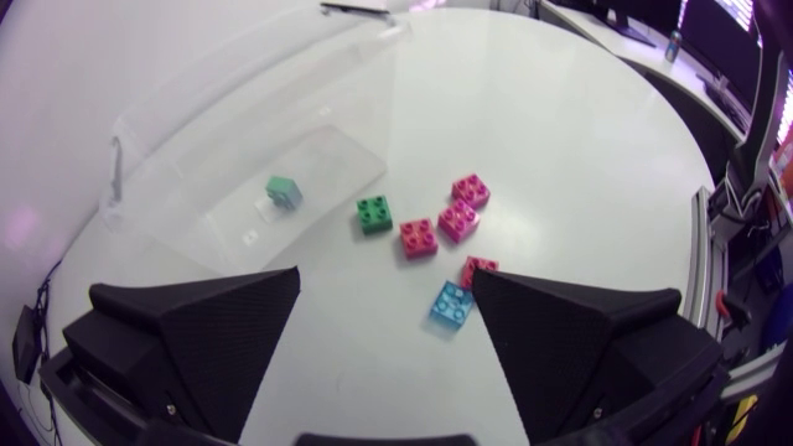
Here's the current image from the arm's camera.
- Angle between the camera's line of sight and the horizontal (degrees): 59
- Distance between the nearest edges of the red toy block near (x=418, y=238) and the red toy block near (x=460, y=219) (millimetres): 11
